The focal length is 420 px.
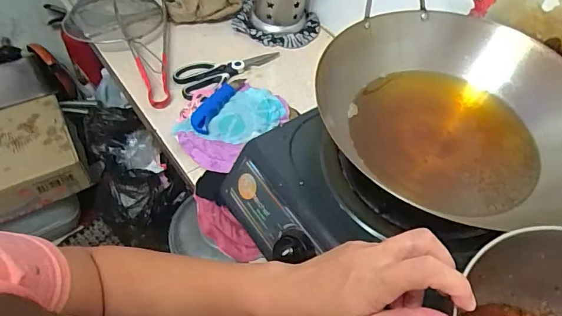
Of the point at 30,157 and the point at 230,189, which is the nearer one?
the point at 230,189

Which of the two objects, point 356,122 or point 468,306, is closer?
point 468,306

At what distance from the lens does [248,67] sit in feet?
2.498

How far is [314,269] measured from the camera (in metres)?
0.323

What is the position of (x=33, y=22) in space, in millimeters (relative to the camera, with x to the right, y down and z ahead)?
(-815, -447, 1386)

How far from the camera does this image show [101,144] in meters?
1.133

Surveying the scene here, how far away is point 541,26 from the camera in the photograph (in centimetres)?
51.1

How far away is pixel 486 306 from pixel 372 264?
0.574 ft

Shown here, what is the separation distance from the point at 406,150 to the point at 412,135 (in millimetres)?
22

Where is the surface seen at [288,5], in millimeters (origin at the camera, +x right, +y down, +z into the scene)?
(15, -283, 781)

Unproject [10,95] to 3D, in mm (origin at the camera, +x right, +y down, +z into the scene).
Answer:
(-899, -209, 1402)

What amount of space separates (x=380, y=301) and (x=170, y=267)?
0.600 ft

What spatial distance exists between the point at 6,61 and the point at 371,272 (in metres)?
1.432

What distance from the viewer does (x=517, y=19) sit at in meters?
0.530

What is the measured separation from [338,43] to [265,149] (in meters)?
0.156

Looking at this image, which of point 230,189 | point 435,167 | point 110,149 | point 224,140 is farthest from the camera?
point 110,149

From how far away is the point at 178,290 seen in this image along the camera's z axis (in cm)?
34.9

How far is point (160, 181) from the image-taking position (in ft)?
3.689

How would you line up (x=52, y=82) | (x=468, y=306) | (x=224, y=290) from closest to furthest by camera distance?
1. (x=468, y=306)
2. (x=224, y=290)
3. (x=52, y=82)

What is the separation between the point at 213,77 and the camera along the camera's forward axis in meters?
0.730

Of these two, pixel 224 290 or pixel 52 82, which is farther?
pixel 52 82

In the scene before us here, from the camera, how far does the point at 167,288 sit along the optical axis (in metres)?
0.352

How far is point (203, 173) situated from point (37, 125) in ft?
2.768
